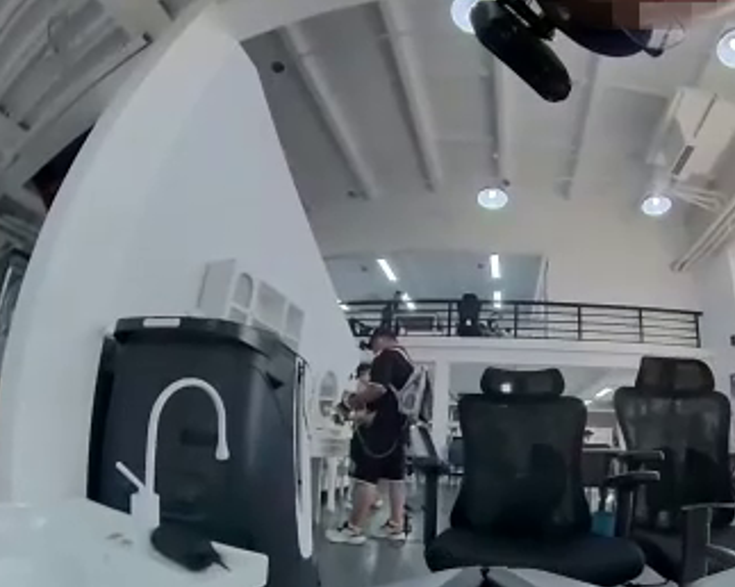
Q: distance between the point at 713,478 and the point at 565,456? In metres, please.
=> Best guess: 0.65 meters.
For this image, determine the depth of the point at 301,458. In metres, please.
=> Looks like 1.23 meters.
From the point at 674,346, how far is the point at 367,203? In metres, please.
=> Roughly 7.02 meters.
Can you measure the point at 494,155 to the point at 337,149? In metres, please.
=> Just about 2.96 meters.
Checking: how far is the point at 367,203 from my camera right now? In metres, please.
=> Depth: 7.89 meters.
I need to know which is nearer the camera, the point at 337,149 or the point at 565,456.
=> The nearer one is the point at 565,456.
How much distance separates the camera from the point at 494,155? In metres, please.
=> Somewhere near 6.55 meters.
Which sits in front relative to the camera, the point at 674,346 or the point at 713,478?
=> The point at 713,478, I think.
